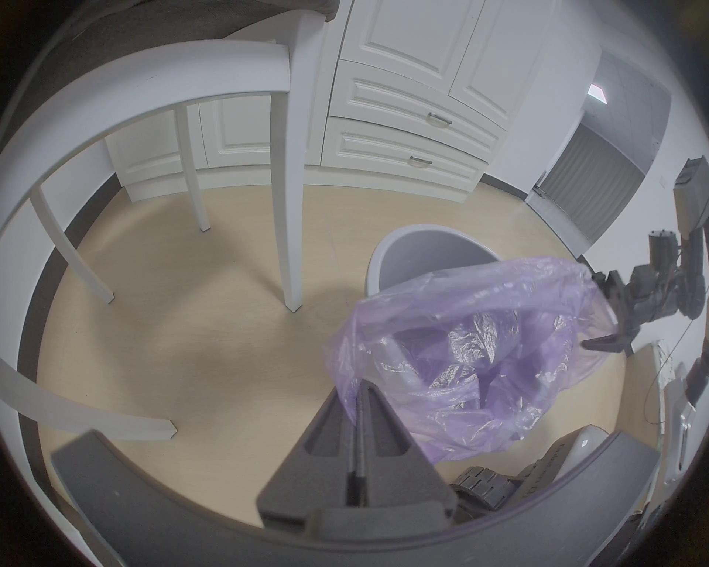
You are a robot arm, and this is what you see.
The spot at [255, 119] is at a depth of 16.8 inches.
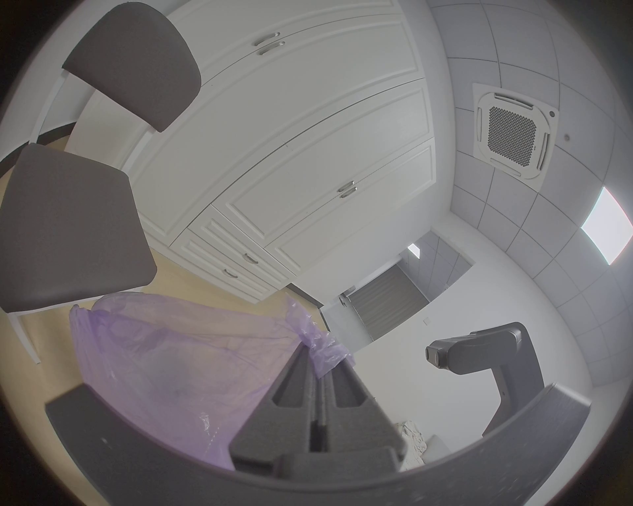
The spot at [220, 307] is at a depth of 38.3 inches.
